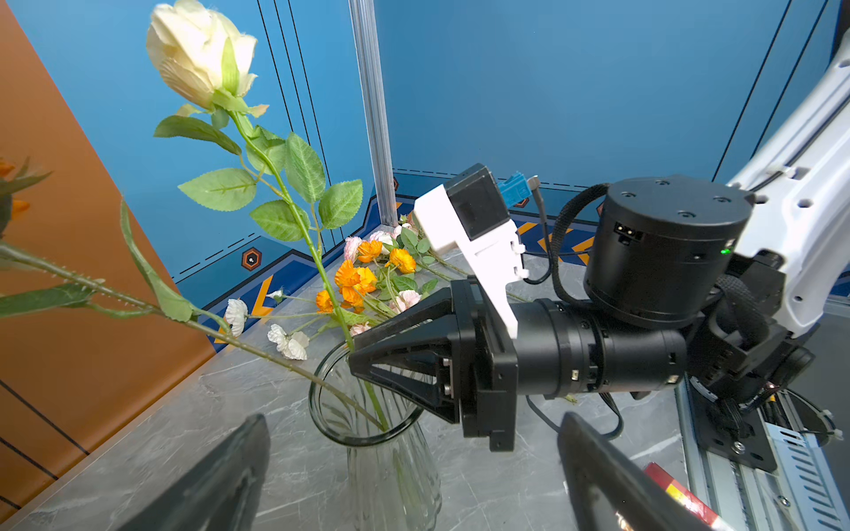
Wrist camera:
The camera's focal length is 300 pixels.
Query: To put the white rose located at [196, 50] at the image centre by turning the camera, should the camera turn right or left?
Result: left
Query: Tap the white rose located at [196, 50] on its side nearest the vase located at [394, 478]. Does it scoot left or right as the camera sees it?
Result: left
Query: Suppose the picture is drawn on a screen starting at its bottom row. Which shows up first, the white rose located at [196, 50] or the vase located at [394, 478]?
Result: the vase
